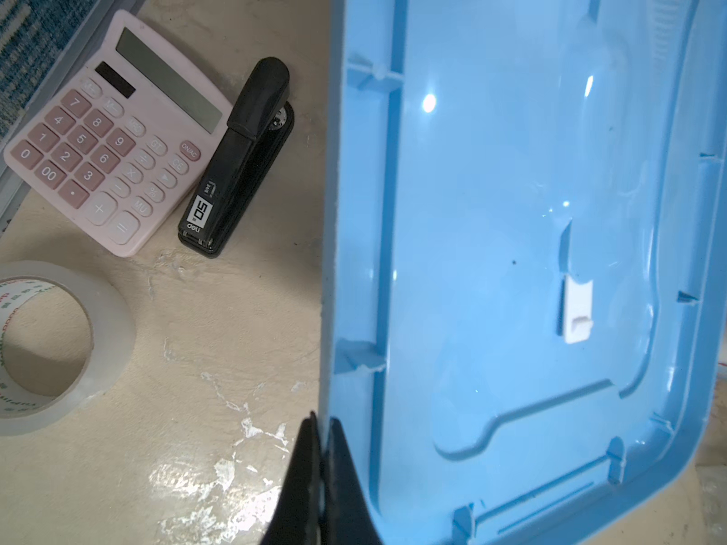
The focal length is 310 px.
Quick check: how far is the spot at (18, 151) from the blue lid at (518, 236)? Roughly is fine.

Looks like 333 mm.

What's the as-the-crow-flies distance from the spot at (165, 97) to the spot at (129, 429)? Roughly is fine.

Roughly 244 mm.

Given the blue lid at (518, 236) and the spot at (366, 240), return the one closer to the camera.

That would be the spot at (366, 240).

